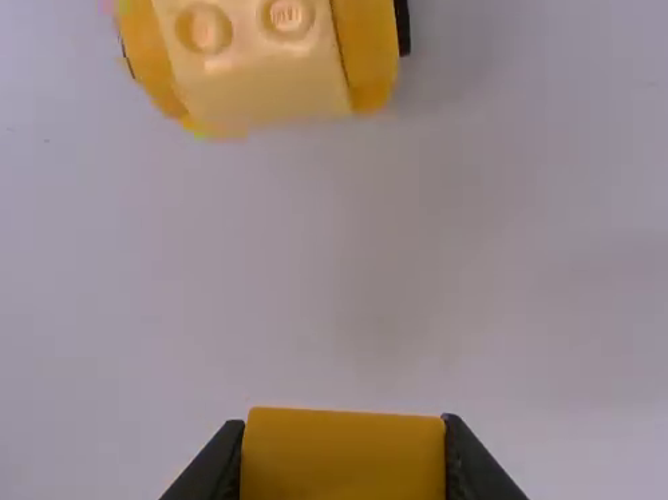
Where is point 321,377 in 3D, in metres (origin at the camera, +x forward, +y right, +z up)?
(0.180, -0.004, -0.044)

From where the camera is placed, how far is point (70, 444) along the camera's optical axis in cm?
20.4

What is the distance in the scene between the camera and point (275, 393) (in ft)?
0.60

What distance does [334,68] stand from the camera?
101 mm

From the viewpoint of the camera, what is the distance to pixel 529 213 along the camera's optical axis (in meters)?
0.15

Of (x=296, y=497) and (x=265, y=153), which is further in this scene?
(x=265, y=153)

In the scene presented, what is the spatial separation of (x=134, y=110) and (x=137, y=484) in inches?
5.98

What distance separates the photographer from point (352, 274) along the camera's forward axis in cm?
16.1

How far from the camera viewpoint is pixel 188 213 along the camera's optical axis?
0.16 metres

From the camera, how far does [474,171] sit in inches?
5.69

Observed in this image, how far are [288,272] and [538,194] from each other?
7.6 cm

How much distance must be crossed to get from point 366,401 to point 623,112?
0.12m

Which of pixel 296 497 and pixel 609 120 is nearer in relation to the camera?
pixel 296 497

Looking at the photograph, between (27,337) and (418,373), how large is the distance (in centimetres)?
13.7

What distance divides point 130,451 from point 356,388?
0.10 metres

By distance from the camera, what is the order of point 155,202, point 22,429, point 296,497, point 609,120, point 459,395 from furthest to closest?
point 22,429
point 459,395
point 155,202
point 609,120
point 296,497

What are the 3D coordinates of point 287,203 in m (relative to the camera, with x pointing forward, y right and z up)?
(0.153, -0.014, 0.013)

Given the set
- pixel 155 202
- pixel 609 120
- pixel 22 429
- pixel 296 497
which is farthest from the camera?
pixel 22 429

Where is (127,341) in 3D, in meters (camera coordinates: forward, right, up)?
(0.180, -0.071, -0.032)

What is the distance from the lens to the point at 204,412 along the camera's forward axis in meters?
0.19

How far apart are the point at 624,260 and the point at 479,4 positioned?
0.274 ft

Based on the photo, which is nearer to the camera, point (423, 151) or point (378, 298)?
point (423, 151)

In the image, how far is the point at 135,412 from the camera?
0.637ft
